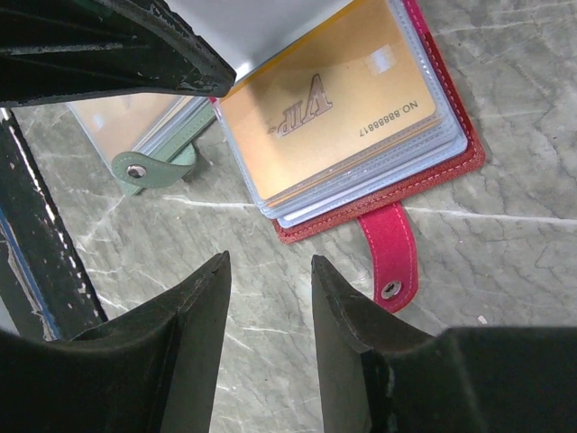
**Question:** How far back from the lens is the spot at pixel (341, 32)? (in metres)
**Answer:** 0.155 m.

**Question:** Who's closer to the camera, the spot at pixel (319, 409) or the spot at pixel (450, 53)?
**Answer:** The spot at pixel (450, 53).

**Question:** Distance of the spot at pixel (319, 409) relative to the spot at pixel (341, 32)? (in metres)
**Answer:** 0.202 m.

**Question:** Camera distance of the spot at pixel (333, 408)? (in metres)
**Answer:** 0.081 m.

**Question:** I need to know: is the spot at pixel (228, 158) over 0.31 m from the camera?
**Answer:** No.

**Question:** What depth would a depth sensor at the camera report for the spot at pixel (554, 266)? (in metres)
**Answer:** 0.160 m.

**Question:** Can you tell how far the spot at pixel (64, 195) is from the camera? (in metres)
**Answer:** 0.281 m.

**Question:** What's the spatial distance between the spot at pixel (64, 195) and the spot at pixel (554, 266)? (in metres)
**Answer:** 0.300 m.

